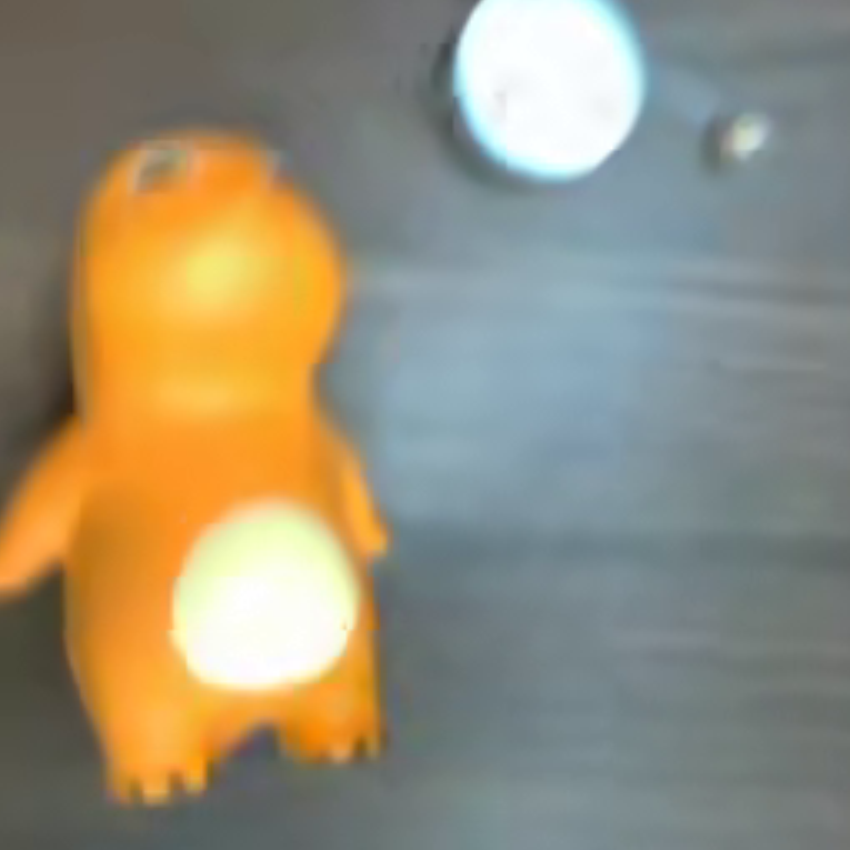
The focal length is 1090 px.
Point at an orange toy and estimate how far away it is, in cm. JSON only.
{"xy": [208, 465], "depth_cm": 21.6}
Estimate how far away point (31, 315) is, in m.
0.274
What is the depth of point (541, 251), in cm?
28.5
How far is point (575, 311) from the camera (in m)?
0.286
